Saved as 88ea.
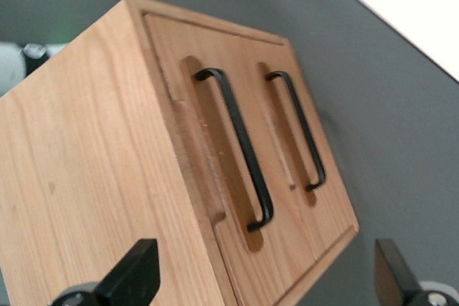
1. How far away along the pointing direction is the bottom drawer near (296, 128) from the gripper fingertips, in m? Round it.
0.37m
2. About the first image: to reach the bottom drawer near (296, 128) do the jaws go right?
yes
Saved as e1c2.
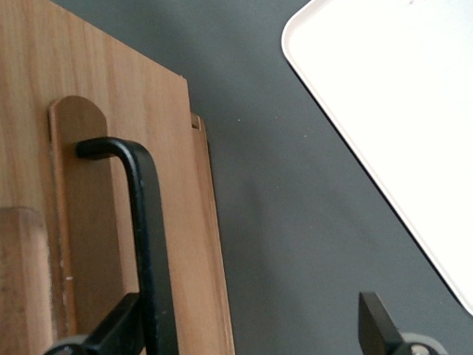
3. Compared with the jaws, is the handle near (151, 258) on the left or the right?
left
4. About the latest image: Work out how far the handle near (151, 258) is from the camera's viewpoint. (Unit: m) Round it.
0.14m
